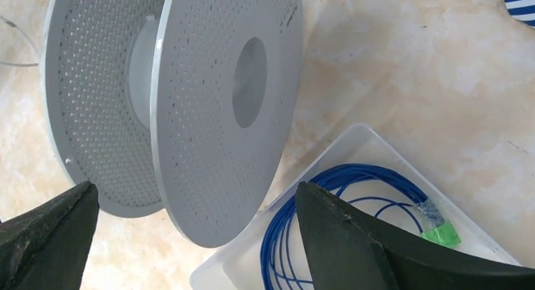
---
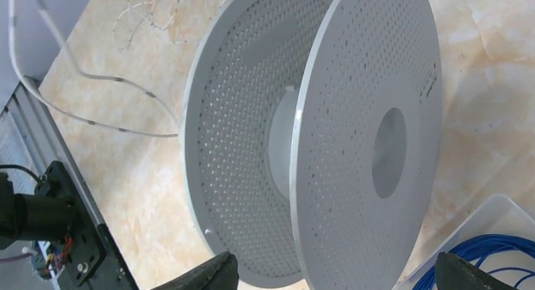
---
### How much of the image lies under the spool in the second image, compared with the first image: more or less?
less

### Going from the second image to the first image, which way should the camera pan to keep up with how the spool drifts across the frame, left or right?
left

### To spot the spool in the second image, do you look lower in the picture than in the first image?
yes

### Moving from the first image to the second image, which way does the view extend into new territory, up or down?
up

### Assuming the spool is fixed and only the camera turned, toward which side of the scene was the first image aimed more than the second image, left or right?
right

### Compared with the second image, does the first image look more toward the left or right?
right

